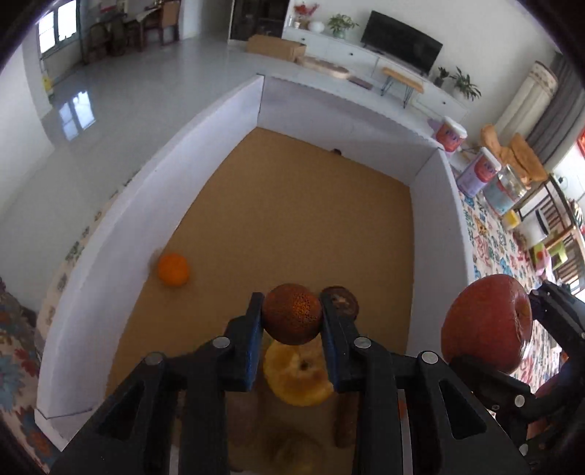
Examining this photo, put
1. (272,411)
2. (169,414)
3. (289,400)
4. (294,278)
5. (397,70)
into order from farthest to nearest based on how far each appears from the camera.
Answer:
(397,70), (294,278), (272,411), (289,400), (169,414)

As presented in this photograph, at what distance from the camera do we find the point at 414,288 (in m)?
0.25

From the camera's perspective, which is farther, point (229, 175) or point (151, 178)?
point (229, 175)

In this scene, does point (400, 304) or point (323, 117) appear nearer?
point (400, 304)

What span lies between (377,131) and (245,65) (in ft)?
7.48

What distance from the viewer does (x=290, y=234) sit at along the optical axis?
0.26 metres

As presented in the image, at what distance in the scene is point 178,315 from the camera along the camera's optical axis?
0.620 feet

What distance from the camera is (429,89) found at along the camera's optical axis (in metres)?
1.73

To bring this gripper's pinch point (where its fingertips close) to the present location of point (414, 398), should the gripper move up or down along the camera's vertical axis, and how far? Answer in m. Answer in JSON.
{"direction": "down", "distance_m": 0.020}

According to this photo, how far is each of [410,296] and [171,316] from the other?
27.1 cm

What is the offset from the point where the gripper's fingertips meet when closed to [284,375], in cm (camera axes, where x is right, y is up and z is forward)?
(-0.4, -6.3, 1.3)

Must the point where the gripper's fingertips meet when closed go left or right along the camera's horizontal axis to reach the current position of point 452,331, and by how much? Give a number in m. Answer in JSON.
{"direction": "right", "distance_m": 0.084}

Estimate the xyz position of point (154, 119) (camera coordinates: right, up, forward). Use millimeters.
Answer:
(-926, 841, 1183)

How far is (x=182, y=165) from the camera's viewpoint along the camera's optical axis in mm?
188

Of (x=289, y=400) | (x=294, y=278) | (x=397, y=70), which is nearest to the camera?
(x=289, y=400)

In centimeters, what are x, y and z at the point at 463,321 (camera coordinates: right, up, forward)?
(8.6, -3.9, 8.2)

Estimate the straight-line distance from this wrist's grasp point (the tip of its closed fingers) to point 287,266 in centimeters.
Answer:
10.7

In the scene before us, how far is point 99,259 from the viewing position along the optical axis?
113 millimetres

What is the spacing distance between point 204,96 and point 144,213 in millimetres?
1733

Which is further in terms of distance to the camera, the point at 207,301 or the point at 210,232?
the point at 210,232

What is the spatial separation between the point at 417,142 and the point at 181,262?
0.35 metres

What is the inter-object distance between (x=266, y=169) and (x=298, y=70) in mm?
2292

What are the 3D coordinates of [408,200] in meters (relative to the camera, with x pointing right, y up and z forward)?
(0.194, 0.069, 0.330)

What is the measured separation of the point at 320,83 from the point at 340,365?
2.29 m

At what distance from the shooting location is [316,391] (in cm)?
13.8

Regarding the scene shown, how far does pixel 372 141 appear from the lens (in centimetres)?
30.7

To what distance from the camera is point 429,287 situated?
0.716 ft
